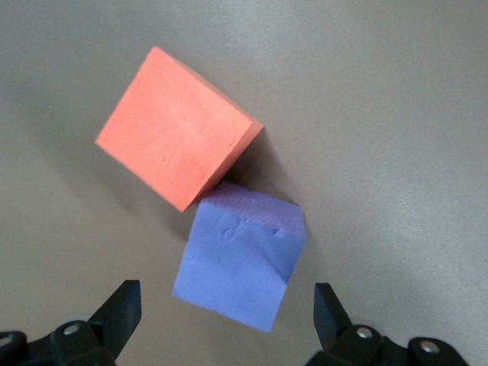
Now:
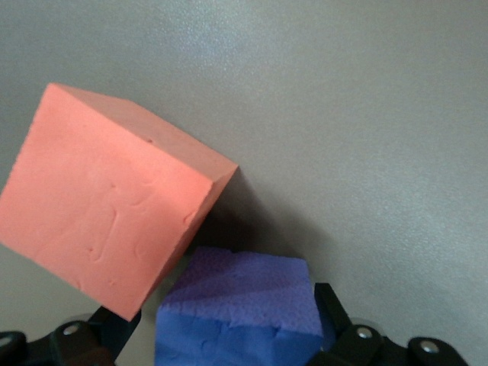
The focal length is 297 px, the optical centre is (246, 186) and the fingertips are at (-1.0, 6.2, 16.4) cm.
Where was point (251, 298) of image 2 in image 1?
[261, 213]
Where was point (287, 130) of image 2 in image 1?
[303, 103]
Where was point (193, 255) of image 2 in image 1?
[222, 186]
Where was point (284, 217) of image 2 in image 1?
[292, 172]
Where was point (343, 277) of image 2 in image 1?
[326, 234]
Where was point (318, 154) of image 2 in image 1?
[324, 124]
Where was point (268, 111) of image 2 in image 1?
[291, 87]
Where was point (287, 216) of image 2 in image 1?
[293, 171]
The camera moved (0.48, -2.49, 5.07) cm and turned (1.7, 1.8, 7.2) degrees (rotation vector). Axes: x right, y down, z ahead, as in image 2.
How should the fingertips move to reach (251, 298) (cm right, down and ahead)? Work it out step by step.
Match in image 1: (261, 213)
Lens distortion: small
Without the rotation = (261, 213) rotated by (-1.7, -1.8, -7.2) degrees = (256, 220)
Disparity in y = 220 − 298 = -78 px
Pixels from centre = 220 − 186 = 34 px
Depth = (focal length × move down − pixels from centre × move ahead) ÷ disparity = (297 × (-2.49) − 34 × 5.07) ÷ (-78) = (-739.53 − 172.38) ÷ (-78) = -911.91 ÷ (-78) = 11.7 cm
Right of the camera = (x − centre x) × depth ÷ focal length = (251 − 246) × 11.7 ÷ 297 = 0.2 cm
Down from the camera = (y − centre y) × depth ÷ focal length = (298 − 186) × 11.7 ÷ 297 = 4.4 cm
From the fingertips = (right, down, depth) − fingertips = (0.2, 4.4, 11.7) − (-1.0, 6.2, 16.4) = (1.2, -1.8, -4.7) cm
Between the fingers? no
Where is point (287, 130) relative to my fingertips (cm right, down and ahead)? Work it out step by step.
Match in image 1: (303, 103)
Lens distortion: small
Without the rotation = (303, 103) rotated by (-1.7, -1.8, -7.2) degrees = (283, 107)
Disparity in y = 107 − 130 = -23 px
Pixels from centre = 107 − 186 = -79 px
Depth = (focal length × move down − pixels from centre × move ahead) ÷ disparity = (297 × (-2.49) − (-79) × 5.07) ÷ (-23) = (-739.53 − (-400.53)) ÷ (-23) = -339 ÷ (-23) = 14.7 cm
Right of the camera = (x − centre x) × depth ÷ focal length = (287 − 246) × 14.7 ÷ 297 = 2.0 cm
Down from the camera = (y − centre y) × depth ÷ focal length = (130 − 186) × 14.7 ÷ 297 = -2.8 cm
From the fingertips = (right, down, depth) − fingertips = (2.0, -2.8, 14.7) − (-1.0, 6.2, 16.4) = (3.0, -9.0, -1.7) cm
Between the fingers? no
